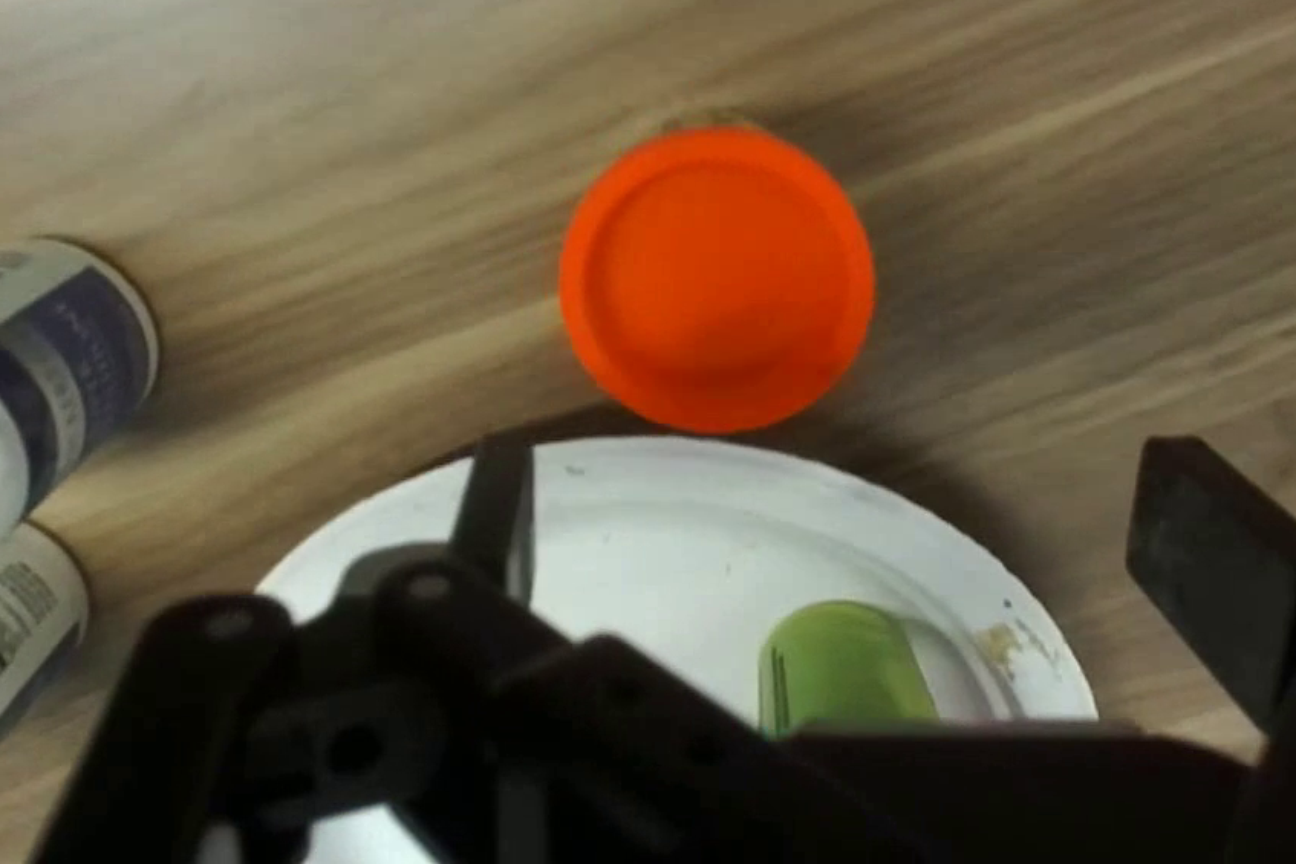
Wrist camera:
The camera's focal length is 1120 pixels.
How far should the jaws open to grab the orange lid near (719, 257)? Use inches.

2.0 inches

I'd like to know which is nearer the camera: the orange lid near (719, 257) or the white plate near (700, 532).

the orange lid

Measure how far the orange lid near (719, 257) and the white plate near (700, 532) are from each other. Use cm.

9.5 centimeters

